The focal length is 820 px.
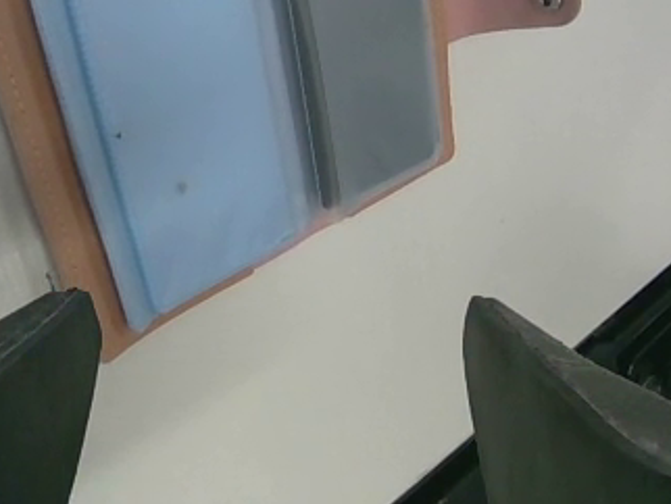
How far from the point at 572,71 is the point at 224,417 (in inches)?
8.42

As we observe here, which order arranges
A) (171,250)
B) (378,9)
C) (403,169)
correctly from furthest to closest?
(403,169) > (378,9) > (171,250)

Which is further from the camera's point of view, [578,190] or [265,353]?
[578,190]

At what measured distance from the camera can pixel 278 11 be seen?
9.02 inches

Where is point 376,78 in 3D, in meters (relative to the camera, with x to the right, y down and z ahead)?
(0.013, -0.056, 0.262)

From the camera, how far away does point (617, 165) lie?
40.7 cm

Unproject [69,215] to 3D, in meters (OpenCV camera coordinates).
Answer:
(-0.066, -0.009, 0.201)

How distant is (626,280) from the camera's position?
0.444 meters

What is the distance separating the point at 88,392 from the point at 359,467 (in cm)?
19.0

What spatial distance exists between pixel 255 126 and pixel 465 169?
0.114 metres

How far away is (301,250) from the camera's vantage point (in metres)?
0.268

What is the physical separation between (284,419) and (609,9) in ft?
0.770

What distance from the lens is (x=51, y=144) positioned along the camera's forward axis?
193 mm

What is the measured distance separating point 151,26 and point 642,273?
34.2cm

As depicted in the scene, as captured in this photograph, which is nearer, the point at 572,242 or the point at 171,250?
the point at 171,250

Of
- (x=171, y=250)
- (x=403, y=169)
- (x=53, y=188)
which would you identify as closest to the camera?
(x=53, y=188)

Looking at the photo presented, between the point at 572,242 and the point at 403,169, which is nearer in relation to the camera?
the point at 403,169

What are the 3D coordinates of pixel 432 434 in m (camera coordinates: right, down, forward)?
(0.040, 0.076, 0.348)

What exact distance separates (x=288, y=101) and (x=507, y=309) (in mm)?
130

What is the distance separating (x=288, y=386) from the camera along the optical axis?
0.916 ft

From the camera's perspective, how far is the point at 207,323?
247mm

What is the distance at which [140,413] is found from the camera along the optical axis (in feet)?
0.780

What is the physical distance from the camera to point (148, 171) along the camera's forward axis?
0.210m
